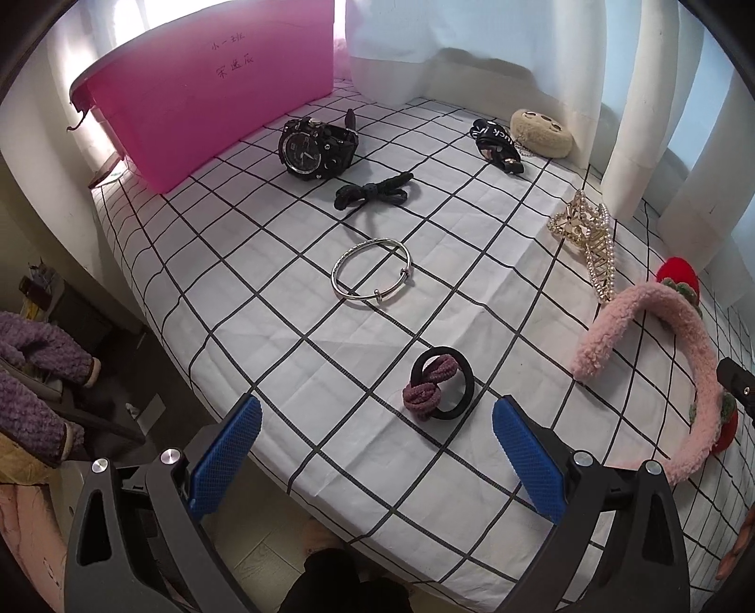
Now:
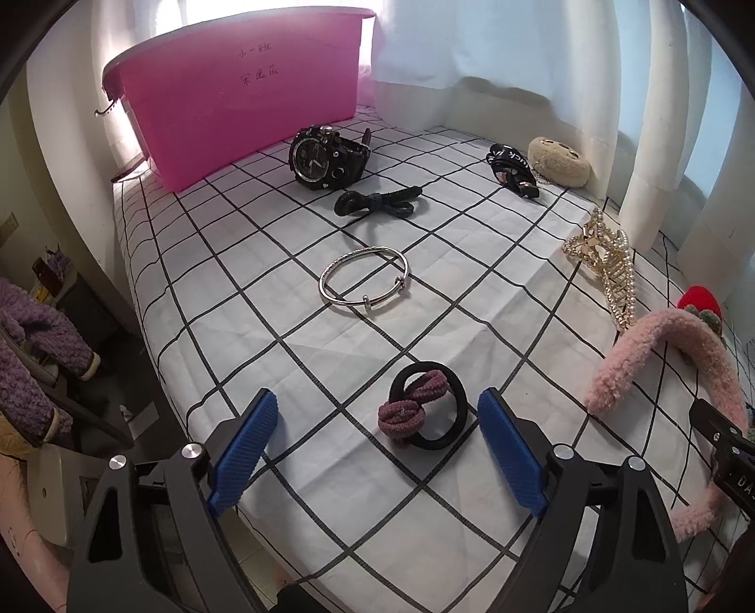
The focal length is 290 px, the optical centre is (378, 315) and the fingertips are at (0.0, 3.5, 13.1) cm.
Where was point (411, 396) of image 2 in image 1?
[428, 379]
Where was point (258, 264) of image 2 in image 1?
[268, 265]
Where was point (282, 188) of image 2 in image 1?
[274, 181]
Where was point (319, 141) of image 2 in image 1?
[309, 135]
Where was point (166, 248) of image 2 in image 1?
[168, 256]
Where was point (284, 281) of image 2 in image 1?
[297, 280]
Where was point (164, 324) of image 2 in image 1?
[187, 334]
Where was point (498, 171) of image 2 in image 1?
[483, 149]
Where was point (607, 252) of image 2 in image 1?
[589, 231]
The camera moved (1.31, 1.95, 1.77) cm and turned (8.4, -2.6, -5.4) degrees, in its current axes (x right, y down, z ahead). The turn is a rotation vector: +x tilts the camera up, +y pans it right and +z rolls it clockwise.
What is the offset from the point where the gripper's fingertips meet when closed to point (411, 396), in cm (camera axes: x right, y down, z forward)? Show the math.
Same point in image 1: (428, 379)
Lens distortion: small
With the camera's turn undone = (428, 379) rotated by (-8.4, 2.6, 5.4) degrees = (436, 432)
Disparity in y = 432 - 396 = 36 px
Pixels from centre = 432 - 315 = 117 px
Depth = (focal length * move down - pixels from centre * move ahead) / disparity = (290 * 1.95 - 117 * 1.77) / 36 = (565.5 - 207.09) / 36 = 358.41 / 36 = 10.0 cm
Right of the camera = (x - centre x) * depth / focal length = (411 - 378) * 10.0 / 290 = 1.1 cm
Down from the camera = (y - centre y) * depth / focal length = (396 - 315) * 10.0 / 290 = 2.8 cm
From the fingertips = (right, down, depth) - fingertips = (1.1, 2.8, 10.0) - (0.0, 3.5, 13.1) = (1.1, -0.7, -3.1) cm
Between the fingers? maybe
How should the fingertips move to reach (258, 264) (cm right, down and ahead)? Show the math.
Same point in image 1: (268, 265)
Lens distortion: small
With the camera's turn undone = (268, 265) rotated by (-8.4, 2.6, 5.4) degrees = (288, 299)
Disparity in y = 299 - 264 = 35 px
Pixels from centre = 299 - 315 = -16 px
Depth = (focal length * move down - pixels from centre * move ahead) / disparity = (290 * 1.95 - (-16) * 1.77) / 35 = (565.5 - (-28.32)) / 35 = 593.82 / 35 = 17.0 cm
Right of the camera: about -7.5 cm
Down from the camera: about -3.2 cm
From the fingertips = (right, down, depth) - fingertips = (-7.5, -3.2, 17.0) - (0.0, 3.5, 13.1) = (-7.5, -6.7, 3.9) cm
Between the fingers? no
